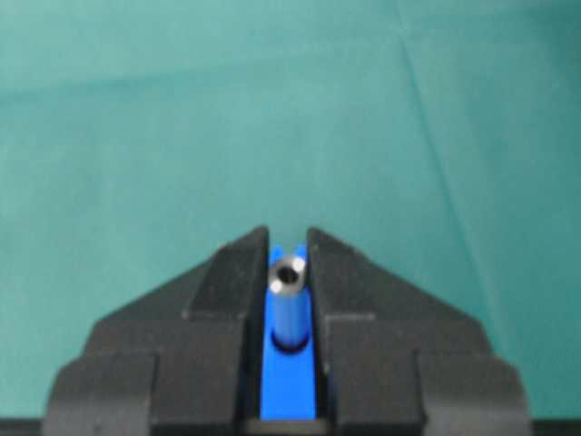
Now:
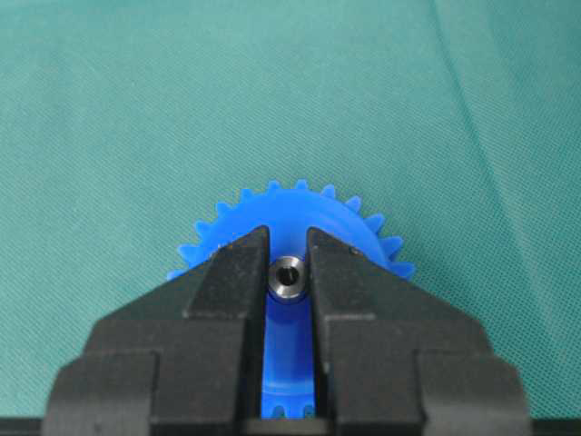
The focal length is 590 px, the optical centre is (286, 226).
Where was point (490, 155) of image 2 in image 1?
[460, 213]
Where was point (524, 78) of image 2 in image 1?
[488, 145]
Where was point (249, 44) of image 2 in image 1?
[252, 120]
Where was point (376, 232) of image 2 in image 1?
hidden
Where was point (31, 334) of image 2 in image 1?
hidden
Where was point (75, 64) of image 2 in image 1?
[104, 140]
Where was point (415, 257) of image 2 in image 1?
hidden
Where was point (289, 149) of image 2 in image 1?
[288, 211]
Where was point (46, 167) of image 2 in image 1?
[81, 230]
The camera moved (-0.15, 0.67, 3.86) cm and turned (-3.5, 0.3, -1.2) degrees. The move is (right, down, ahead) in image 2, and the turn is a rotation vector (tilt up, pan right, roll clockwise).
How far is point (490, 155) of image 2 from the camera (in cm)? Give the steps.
Match in image 1: (460, 213)
Lens distortion: small
Without the rotation = (460, 213) rotated by (3.5, -0.3, 1.2) degrees = (458, 181)
Shift in x = 458 - 490 = -32 px
Pixels from centre = 458 - 286 = 172 px
Depth = (focal length · move right - pixels from centre · move ahead) / shift = (590 · (-0.15) - 172 · 3.86) / (-32) = (-88.5 - 663.92) / (-32) = -752.42 / (-32) = 23.5 cm
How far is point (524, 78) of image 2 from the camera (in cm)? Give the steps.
Match in image 1: (488, 145)
Lens distortion: small
Without the rotation = (488, 145) rotated by (3.5, -0.3, 1.2) degrees = (489, 112)
Shift in x = 489 - 524 = -35 px
Pixels from centre = 489 - 286 = 203 px
Depth = (focal length · move right - pixels from centre · move ahead) / shift = (590 · (-0.15) - 203 · 3.86) / (-35) = (-88.5 - 783.58) / (-35) = -872.08 / (-35) = 24.9 cm
